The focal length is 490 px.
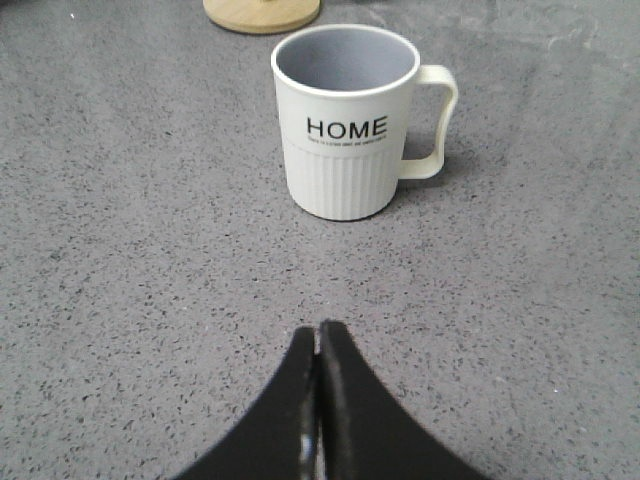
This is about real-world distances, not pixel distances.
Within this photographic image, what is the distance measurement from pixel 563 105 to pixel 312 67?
22.8 centimetres

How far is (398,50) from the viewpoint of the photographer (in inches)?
11.63

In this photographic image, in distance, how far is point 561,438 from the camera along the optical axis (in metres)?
0.224

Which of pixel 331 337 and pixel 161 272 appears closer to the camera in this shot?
pixel 331 337

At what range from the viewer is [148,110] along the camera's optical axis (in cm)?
41.2

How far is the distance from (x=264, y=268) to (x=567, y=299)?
173 millimetres

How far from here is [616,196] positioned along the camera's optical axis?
33.4 cm

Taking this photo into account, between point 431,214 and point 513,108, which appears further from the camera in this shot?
point 513,108

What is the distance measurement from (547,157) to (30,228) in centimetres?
35.9

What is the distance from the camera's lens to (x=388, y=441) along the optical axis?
0.224ft

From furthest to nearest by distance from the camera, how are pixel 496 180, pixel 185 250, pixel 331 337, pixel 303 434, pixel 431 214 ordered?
pixel 496 180, pixel 431 214, pixel 185 250, pixel 331 337, pixel 303 434

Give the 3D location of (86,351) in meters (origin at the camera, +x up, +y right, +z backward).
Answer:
(-0.064, -0.120, -0.258)

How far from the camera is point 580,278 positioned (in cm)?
28.6

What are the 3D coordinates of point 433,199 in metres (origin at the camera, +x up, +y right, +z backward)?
(0.020, 0.079, -0.335)

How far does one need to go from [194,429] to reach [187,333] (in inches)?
2.06

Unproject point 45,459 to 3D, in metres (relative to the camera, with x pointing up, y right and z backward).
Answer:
(-0.103, -0.121, -0.221)

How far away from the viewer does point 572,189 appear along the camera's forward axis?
340 mm

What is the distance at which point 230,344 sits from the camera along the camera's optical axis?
0.849 ft

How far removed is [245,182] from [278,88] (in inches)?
3.63

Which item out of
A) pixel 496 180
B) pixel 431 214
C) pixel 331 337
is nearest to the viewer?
pixel 331 337

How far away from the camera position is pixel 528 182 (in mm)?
345

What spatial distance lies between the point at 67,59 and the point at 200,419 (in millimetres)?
394
